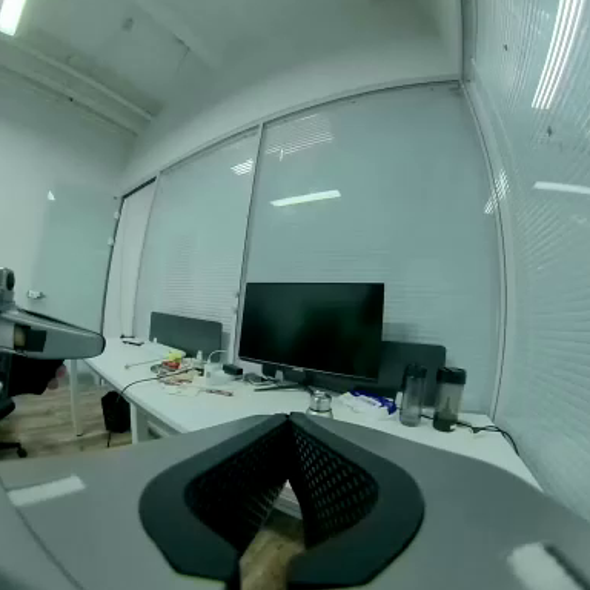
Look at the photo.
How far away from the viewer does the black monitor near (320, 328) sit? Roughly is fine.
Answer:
0.89 meters
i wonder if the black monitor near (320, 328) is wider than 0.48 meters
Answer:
no
